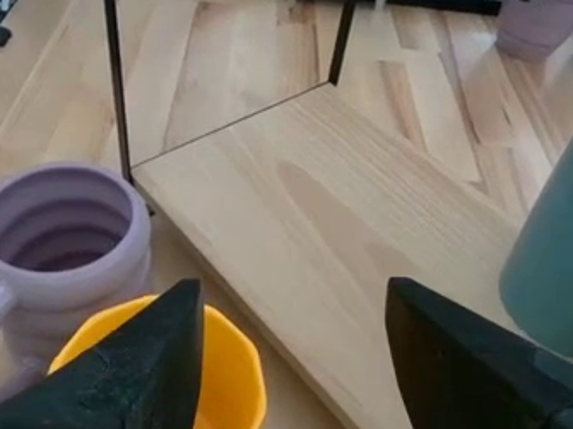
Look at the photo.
What is the distance that the fingertips are from the ribbed purple mug at (60, 223) (cm)? Roughly is fine.
Answer:
23 centimetres.
